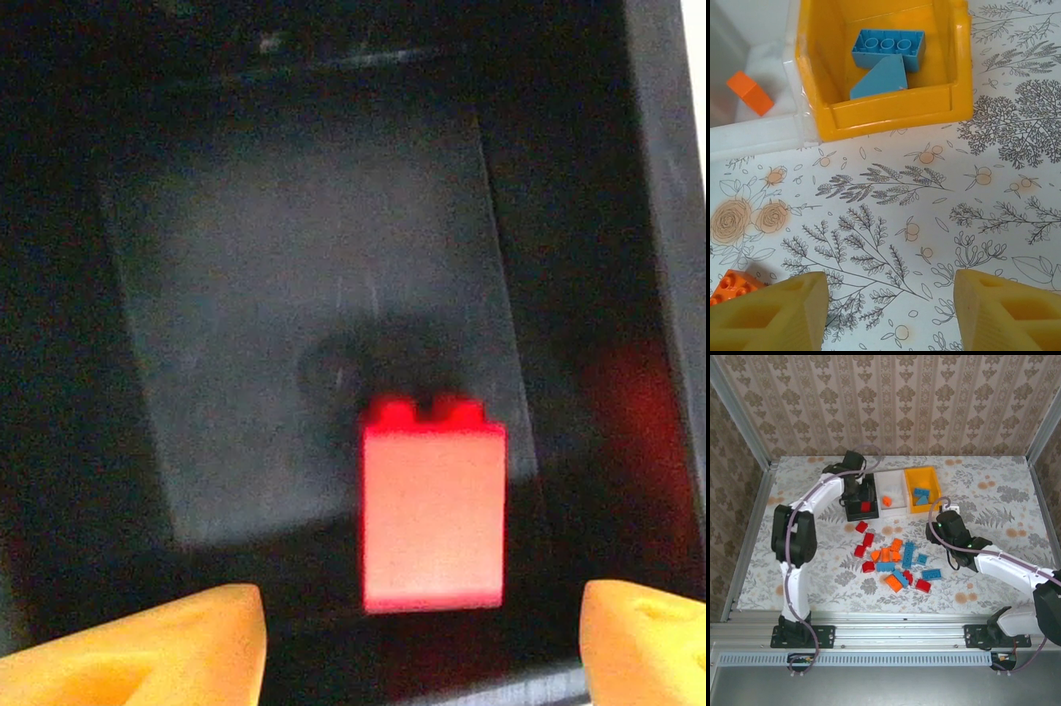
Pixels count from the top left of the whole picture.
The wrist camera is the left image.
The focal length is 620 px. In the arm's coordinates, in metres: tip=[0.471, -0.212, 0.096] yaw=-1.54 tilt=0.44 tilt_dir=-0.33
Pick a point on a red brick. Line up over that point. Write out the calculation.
Red brick: pixel (434, 518)
Spot straight below the gripper: (392, 538)
Error right in the picture ~ 0.009 m
Error up in the picture ~ 0.004 m
Picture right, in the arm's axes = (cos(yaw), sin(yaw)) = (cos(-1.54), sin(-1.54)) = (0.031, -1.000)
Picture up, in the arm's axes = (-sin(yaw), cos(yaw)) = (1.000, 0.031)
Move = error right * picture right + error up * picture up = 0.009 * (0.031, -1.000) + 0.004 * (1.000, 0.031) = (0.004, -0.009) m
New position = tip + move = (0.471, -0.212) + (0.004, -0.009) = (0.475, -0.221) m
Distance to move = sqrt(0.004**2 + (-0.009)**2) = 0.010 m
Already lined up (within 0.02 m)? 0.010 < 0.02, so yes
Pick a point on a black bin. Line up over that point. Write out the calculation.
Black bin: pixel (678, 240)
Spot straight below the gripper: (392, 538)
Error right in the picture ~ 0.040 m
Error up in the picture ~ 0.055 m
Picture right, in the arm's axes = (cos(yaw), sin(yaw)) = (cos(-1.54), sin(-1.54)) = (0.031, -1.000)
Picture up, in the arm's axes = (-sin(yaw), cos(yaw)) = (1.000, 0.031)
Move = error right * picture right + error up * picture up = 0.040 * (0.031, -1.000) + 0.055 * (1.000, 0.031) = (0.056, -0.038) m
New position = tip + move = (0.471, -0.212) + (0.056, -0.038) = (0.527, -0.250) m
Distance to move = sqrt(0.056**2 + (-0.038)**2) = 0.068 m
Already lined up (within 0.02 m)? 0.068 >= 0.02, so no
